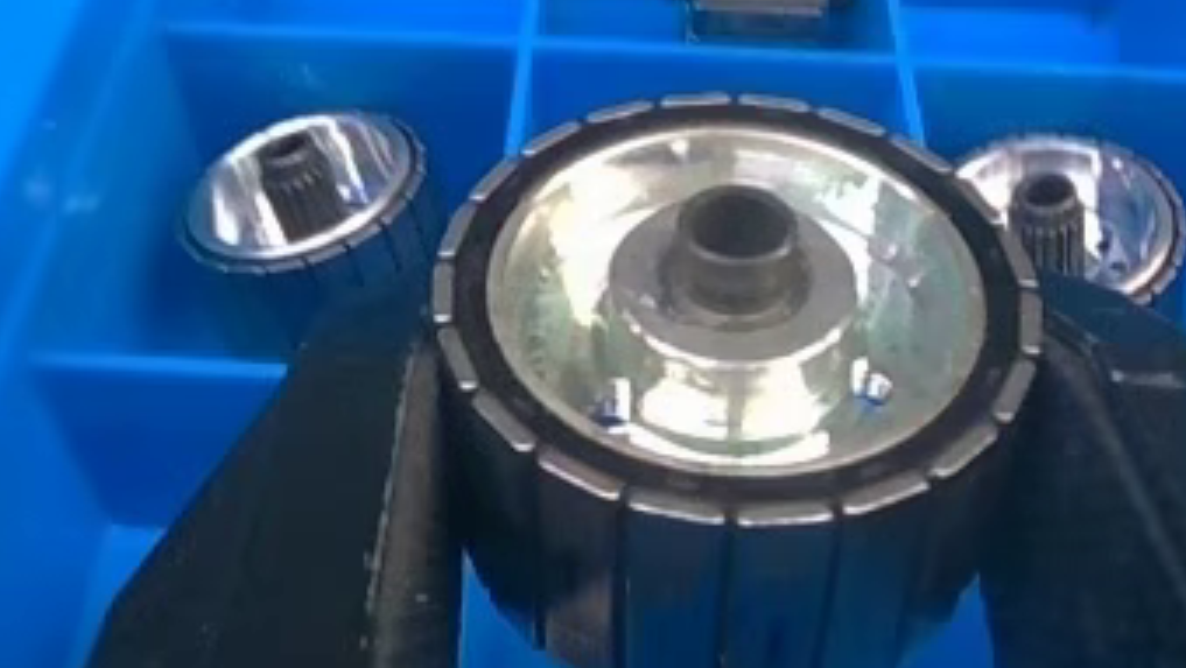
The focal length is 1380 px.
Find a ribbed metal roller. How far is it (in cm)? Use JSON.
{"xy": [743, 334], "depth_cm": 8.8}
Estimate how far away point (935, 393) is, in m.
0.085
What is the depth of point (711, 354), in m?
0.087
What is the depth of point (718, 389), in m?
0.085
